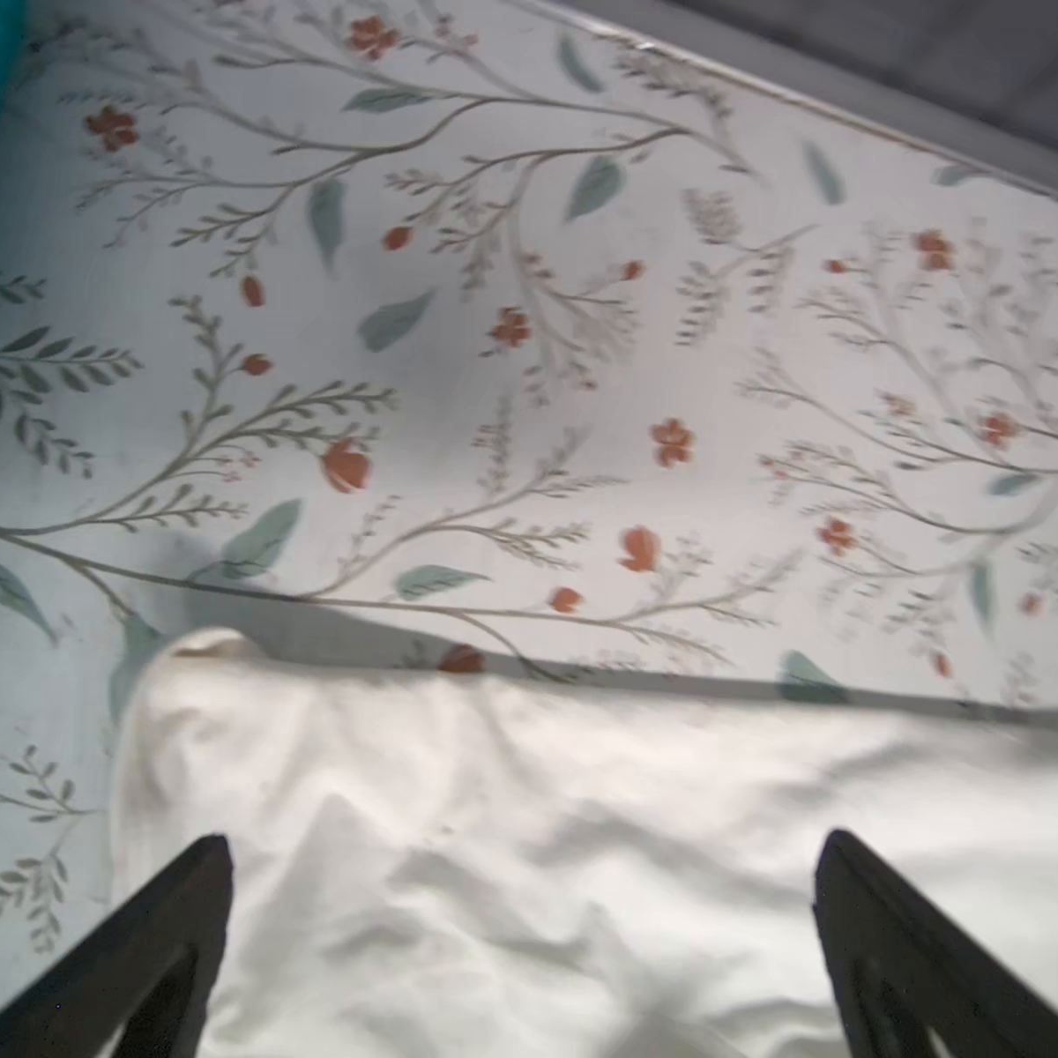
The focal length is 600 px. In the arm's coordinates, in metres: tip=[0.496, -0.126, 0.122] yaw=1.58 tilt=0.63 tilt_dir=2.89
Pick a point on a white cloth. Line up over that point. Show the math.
White cloth: at (523, 865)
Where the gripper would land: (457, 743)
Gap right in the picture ≈ 0.022 m
Gap up in the picture ≈ -0.038 m
Picture right, in the arm's axes = (cos(yaw), sin(yaw)) = (cos(1.58), sin(1.58)) = (-0.009, 1.000)
Picture up, in the arm's axes = (-sin(yaw), cos(yaw)) = (-1.000, -0.009)
Move = gap right * picture right + gap up * picture up = 0.022 * (-0.009, 1.000) + (-0.038) * (-1.000, -0.009) = (0.038, 0.022) m
Target = tip + move = (0.496, -0.126) + (0.038, 0.022) = (0.534, -0.104) m
Distance to move = sqrt(0.038^2 + 0.022^2) = 0.044 m
Already lined up (within 0.02 m)? 0.044 >= 0.02, so no
